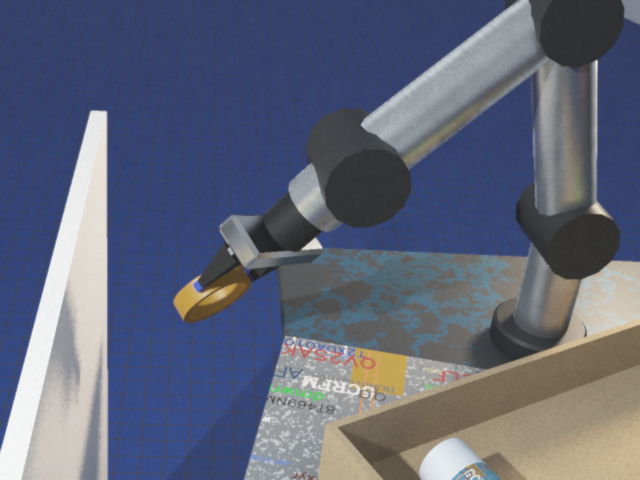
Q1. Let me know the depth of the point at (408, 410). Give it in metres.
A1. 1.08 metres

Q2. Let me know the depth of the point at (502, 273). Give it in metres.
A2. 1.47 metres

Q3. Let me know the depth of the point at (346, 208). Give it in metres.
A3. 1.05 metres

Q4. Let me know the depth of the point at (147, 274). Give it in metres.
A4. 2.59 metres

